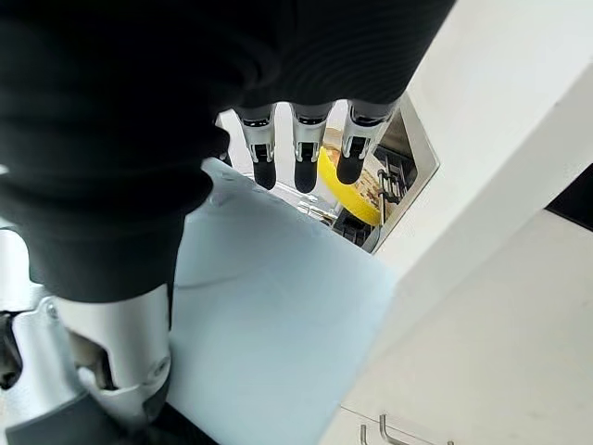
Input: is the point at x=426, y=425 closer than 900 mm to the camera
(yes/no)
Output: yes
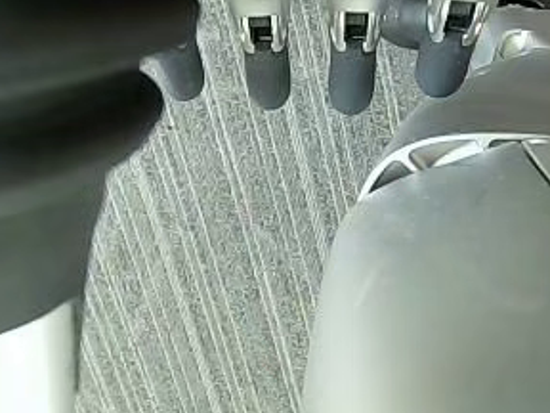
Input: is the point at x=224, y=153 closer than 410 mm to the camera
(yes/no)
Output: no
